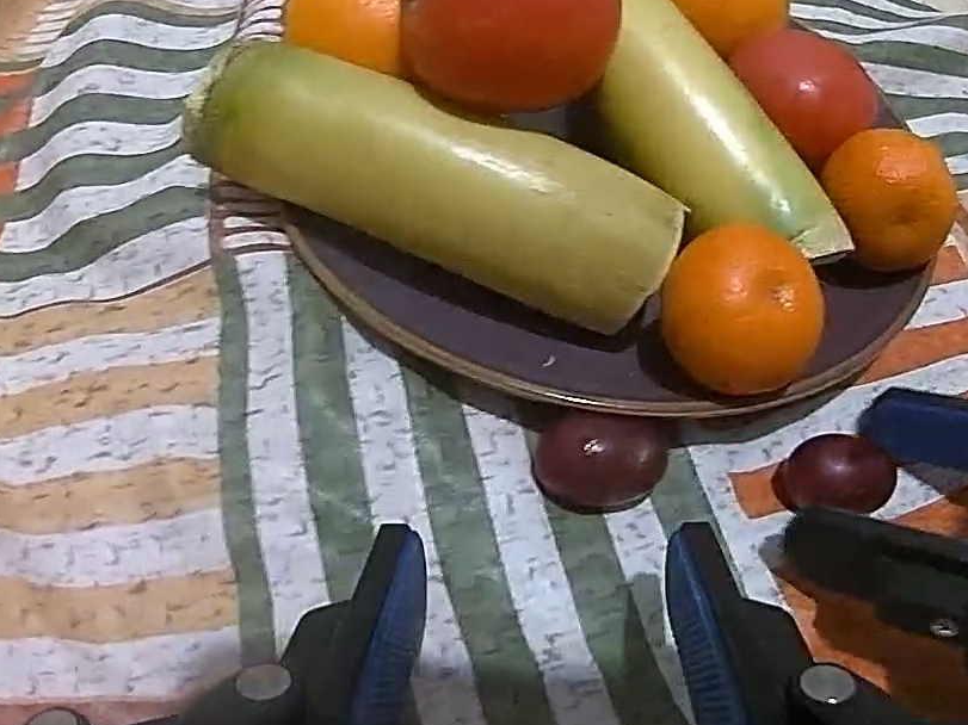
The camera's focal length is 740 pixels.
1. Were the photo printed and hung upside down on a wall, which of the long squash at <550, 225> or the big tomato at <511, 0> would be seen nearer the ceiling?
the long squash
2. If the long squash is struck on the side facing away from the small orange at <743, 307>, which way does it get knocked from the camera's view, left or right?
right
3. To grab the small orange at <743, 307> from the side while staying clear of the long squash, approach from its right or left side, camera's view?
right
